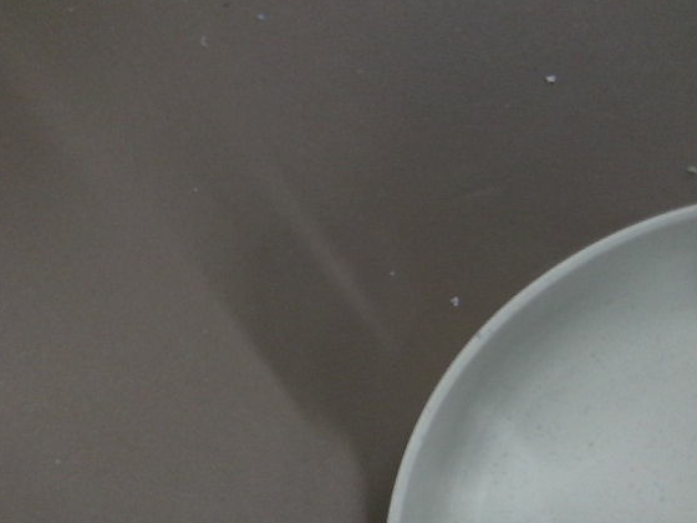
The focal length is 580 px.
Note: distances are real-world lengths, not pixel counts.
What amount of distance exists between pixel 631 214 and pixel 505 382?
0.208 ft

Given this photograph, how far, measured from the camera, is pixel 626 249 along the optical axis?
0.152m

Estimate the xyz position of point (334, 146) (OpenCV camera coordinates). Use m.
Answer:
(-0.004, -0.033, 0.168)

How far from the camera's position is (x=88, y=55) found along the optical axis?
16.7cm

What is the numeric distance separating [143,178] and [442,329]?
0.096 meters

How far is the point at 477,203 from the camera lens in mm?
169

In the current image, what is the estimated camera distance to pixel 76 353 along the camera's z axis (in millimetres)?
164

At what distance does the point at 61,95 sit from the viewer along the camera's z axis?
0.544ft

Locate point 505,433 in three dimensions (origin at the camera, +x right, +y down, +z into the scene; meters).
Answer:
(0.044, 0.048, 0.159)

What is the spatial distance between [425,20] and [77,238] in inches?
4.65

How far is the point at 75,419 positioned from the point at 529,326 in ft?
0.424

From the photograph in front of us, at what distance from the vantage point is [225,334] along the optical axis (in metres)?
0.166

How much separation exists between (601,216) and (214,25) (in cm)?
12.5

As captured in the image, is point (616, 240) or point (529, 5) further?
point (529, 5)

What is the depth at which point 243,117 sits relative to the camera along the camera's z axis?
168mm

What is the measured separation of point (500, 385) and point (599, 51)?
0.335 ft

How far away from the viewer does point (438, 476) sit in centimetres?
15.7

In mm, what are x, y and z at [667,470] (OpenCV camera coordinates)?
(89, 58, 159)

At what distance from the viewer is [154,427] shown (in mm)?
164
